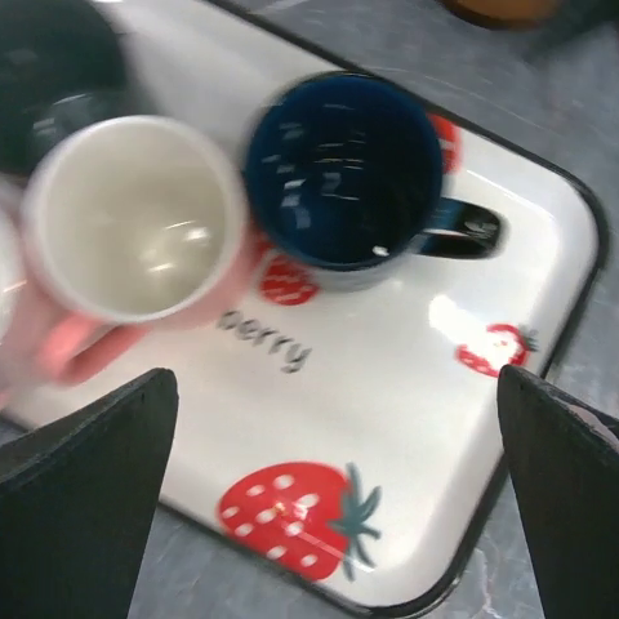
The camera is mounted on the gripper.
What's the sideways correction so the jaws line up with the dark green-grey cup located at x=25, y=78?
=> Probably 6.0 in to the left.
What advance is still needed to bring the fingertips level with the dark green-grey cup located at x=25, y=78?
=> Looks like 7.2 in.
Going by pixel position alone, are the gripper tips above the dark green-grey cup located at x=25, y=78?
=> No.
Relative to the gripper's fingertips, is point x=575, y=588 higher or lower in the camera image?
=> Point x=575, y=588 is lower in the camera image.
